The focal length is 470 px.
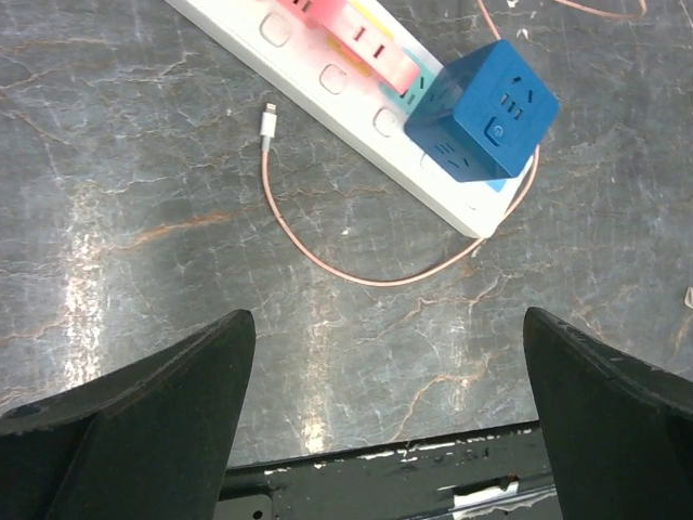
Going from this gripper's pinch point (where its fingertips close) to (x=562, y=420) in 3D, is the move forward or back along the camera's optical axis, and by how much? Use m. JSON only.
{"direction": "back", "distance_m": 0.038}

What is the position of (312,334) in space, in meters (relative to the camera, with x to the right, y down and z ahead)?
(-0.023, 0.052, 0.329)

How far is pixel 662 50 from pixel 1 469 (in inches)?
21.64

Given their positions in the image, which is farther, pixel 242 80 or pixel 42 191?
pixel 242 80

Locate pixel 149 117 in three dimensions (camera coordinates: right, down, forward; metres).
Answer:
(-0.113, -0.082, 0.282)

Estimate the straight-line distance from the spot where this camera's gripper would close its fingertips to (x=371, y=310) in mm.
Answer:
195

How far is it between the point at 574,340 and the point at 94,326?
0.27m

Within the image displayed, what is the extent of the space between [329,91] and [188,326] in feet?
0.55

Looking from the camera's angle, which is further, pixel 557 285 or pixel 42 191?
pixel 557 285

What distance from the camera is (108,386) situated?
93mm

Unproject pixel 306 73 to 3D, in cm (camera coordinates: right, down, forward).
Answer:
(-2.3, -11.0, 28.0)

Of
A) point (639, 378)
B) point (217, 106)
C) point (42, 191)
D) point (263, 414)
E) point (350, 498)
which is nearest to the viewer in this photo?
point (639, 378)

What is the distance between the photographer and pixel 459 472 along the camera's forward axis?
38.5 cm

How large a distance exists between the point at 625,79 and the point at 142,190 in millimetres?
416

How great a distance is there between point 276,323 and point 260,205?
79 mm

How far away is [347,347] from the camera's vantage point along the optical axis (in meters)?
0.34

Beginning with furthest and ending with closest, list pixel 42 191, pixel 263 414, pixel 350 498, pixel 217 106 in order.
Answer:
pixel 350 498 → pixel 263 414 → pixel 217 106 → pixel 42 191

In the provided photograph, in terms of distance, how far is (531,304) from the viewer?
395 mm

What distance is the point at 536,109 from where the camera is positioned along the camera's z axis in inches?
10.54

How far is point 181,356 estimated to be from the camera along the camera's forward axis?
0.11m

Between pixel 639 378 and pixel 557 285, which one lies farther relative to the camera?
pixel 557 285

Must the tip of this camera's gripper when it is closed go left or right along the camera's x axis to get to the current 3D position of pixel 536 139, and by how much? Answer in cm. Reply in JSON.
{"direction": "right", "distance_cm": 10.1}

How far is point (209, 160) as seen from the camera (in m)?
0.29

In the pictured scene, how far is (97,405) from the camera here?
8.1cm

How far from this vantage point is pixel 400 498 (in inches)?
14.42

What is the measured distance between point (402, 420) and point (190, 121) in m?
0.26

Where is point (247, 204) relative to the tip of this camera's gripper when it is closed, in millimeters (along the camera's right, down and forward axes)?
(-75, -55, 157)
